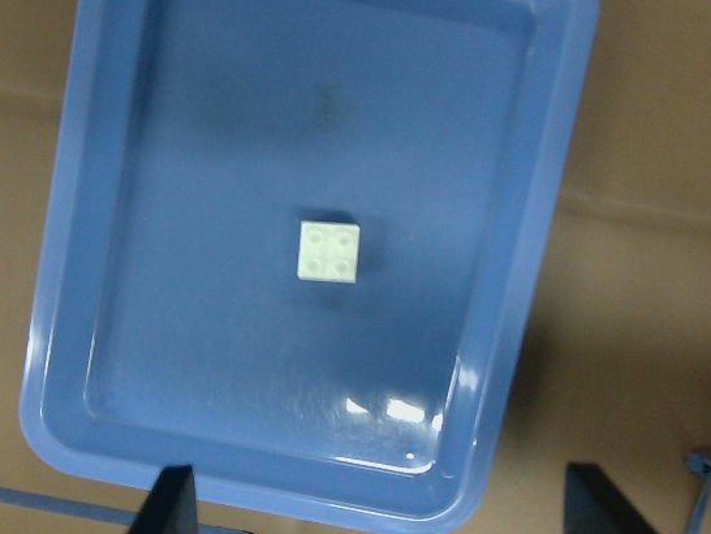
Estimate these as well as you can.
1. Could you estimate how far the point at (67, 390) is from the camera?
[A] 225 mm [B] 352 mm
[B]
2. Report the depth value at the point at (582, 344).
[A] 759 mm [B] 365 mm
[B]
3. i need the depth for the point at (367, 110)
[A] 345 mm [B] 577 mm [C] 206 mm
[A]
